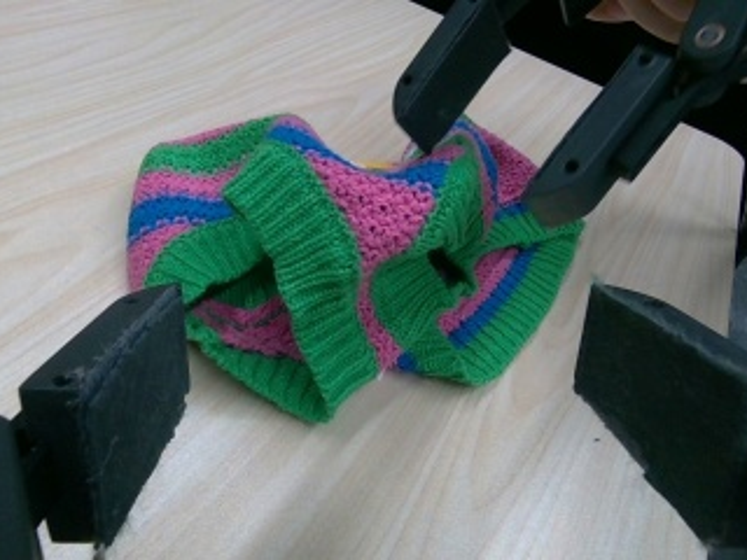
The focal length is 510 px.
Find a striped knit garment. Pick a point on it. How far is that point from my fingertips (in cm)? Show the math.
Where the fingertips would meet: pixel (384, 309), depth ≈ 11.2 cm
Striped knit garment: pixel (353, 271), depth ≈ 13.4 cm
Forward = object depth - fingertip depth = 13.4 - 11.2 = 2.2 cm
Right of the fingertips ≈ -0.6 cm
Down from the fingertips ≈ -0.9 cm
Straight-line distance = sqrt(forward^2 + right^2 + down^2) = sqrt(2.2^2 + (-0.6)^2 + (-0.9)^2) = 2.5 cm
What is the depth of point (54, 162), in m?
0.221
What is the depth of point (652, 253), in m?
0.268
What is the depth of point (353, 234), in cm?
13.2
